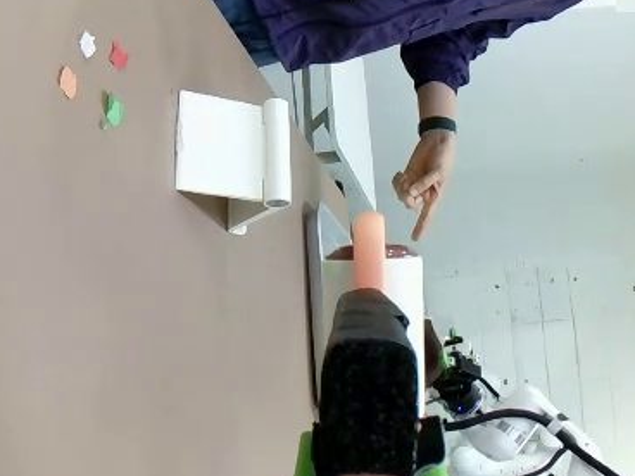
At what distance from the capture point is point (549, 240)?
401.8cm

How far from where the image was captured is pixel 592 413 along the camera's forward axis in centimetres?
360.2

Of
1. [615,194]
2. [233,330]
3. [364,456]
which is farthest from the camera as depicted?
[615,194]

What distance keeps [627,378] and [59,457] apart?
13.002ft

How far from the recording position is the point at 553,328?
3850mm

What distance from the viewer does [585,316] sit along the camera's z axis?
12.466ft

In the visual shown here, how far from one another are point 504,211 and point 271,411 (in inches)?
145.37

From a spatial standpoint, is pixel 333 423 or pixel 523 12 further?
pixel 523 12

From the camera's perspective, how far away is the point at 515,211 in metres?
4.141

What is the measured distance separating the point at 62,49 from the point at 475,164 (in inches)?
156.50

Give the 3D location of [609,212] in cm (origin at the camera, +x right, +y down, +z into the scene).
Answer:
(198.1, -18.3, 393.8)

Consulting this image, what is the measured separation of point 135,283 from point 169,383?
0.093m

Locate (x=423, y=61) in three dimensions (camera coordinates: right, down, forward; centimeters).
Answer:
(18.5, -31.1, 106.1)

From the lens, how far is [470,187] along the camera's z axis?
4.275 m

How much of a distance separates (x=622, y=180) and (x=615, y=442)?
5.788 feet

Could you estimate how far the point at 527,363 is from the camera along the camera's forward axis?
383.1cm

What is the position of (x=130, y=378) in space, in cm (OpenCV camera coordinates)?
(-13.8, 10.2, 43.9)

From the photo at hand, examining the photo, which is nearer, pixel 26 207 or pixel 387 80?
pixel 26 207

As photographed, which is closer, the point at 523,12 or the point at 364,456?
the point at 364,456

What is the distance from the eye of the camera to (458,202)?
4273mm

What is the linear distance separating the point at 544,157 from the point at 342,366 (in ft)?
13.748

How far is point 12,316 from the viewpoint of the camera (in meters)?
0.323

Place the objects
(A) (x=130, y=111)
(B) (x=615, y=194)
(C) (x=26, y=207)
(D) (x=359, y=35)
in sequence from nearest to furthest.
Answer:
1. (C) (x=26, y=207)
2. (A) (x=130, y=111)
3. (D) (x=359, y=35)
4. (B) (x=615, y=194)
